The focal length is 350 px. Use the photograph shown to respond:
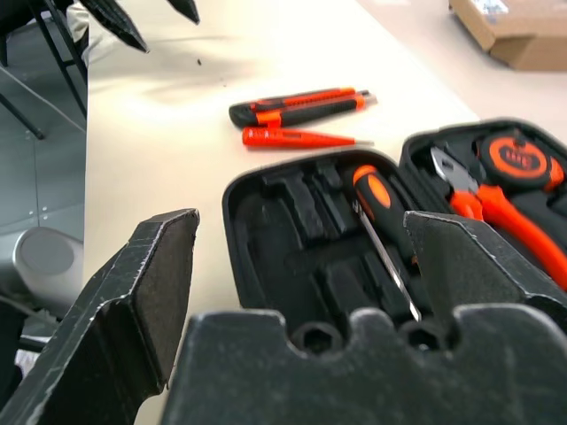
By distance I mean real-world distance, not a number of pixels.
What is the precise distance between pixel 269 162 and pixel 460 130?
16.1cm

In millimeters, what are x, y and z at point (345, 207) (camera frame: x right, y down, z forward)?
(46, -2, 255)

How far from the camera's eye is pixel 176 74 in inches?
15.43

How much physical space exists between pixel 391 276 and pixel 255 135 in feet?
0.539

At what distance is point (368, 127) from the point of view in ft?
1.096

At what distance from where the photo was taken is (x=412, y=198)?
252 mm

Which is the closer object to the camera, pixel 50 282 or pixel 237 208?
pixel 237 208

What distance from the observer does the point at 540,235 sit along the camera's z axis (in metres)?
0.228

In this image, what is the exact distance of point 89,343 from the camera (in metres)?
0.053

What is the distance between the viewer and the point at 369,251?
0.764ft

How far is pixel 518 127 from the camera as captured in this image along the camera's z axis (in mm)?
296

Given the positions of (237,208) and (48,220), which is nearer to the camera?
(237,208)

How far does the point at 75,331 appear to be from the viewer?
0.173 ft

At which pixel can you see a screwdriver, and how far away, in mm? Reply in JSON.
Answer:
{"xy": [376, 213], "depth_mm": 246}

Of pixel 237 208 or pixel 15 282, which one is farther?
pixel 15 282

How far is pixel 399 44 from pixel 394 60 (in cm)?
4.2

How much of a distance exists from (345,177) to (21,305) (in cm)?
34.7

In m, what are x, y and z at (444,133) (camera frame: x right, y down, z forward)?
(0.133, -0.064, 0.287)
